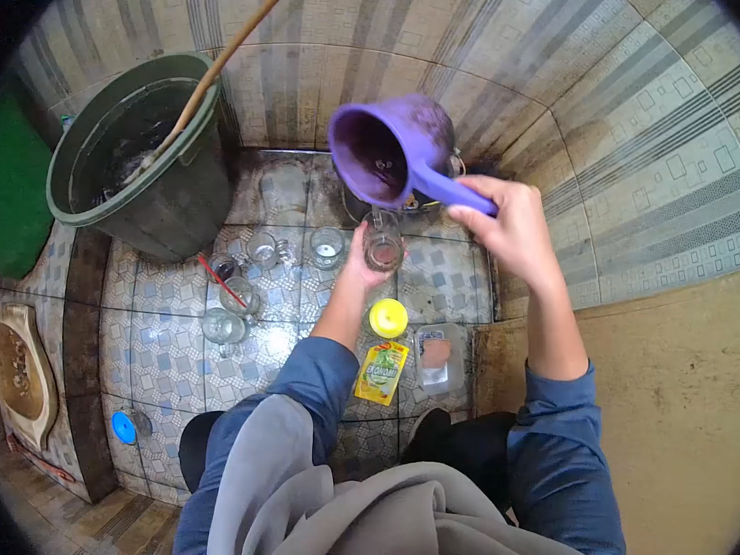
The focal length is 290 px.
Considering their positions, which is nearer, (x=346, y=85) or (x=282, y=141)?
(x=346, y=85)

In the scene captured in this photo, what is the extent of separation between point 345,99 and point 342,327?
1.750 feet

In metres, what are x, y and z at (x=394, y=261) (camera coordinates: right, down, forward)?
(0.043, -0.029, 0.501)

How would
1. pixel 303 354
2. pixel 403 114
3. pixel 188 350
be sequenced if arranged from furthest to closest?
pixel 188 350 → pixel 303 354 → pixel 403 114

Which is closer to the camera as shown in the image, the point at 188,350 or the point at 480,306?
the point at 188,350

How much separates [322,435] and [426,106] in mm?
405

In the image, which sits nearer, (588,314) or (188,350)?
(588,314)

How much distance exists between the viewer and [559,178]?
52.9 cm

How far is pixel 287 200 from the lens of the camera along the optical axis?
74.9 cm

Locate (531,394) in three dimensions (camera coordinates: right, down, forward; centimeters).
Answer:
(19.9, 14.5, 29.1)

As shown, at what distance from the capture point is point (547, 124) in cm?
55.1

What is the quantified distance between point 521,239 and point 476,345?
553 mm

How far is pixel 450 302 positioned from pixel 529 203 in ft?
1.963

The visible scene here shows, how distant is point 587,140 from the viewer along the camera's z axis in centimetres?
43.7

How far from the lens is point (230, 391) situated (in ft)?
1.988

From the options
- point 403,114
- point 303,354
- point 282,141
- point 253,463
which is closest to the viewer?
point 253,463

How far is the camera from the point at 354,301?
438mm

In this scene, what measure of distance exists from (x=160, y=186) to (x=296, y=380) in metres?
0.396

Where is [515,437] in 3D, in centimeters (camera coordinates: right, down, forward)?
(17.7, 19.7, 27.6)

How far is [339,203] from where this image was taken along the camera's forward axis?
79.2 centimetres

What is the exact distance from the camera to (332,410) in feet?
1.044

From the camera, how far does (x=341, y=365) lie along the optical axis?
37.2 centimetres

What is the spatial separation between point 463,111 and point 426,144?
0.448 metres
